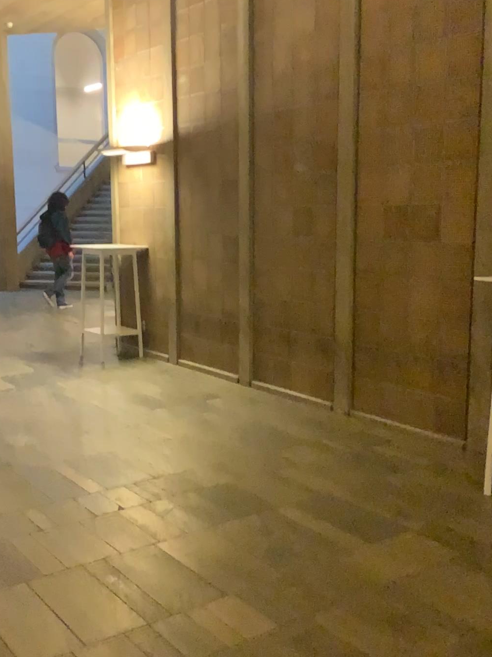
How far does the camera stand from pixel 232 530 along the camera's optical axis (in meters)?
3.72

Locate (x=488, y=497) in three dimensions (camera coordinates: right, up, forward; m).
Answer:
(1.28, -0.89, 4.11)

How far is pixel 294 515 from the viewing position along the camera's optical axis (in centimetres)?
390

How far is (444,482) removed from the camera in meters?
4.36

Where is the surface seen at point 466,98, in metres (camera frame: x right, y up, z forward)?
(1.34, 1.40, 4.70)

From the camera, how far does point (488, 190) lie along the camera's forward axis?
4.61 metres

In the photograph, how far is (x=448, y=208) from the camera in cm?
488

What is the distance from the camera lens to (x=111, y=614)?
2943mm

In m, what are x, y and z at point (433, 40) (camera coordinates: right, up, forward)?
(1.19, 1.82, 4.88)

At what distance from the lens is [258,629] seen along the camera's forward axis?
9.36 ft

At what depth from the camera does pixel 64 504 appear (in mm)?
4023

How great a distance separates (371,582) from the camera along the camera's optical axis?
10.5 feet
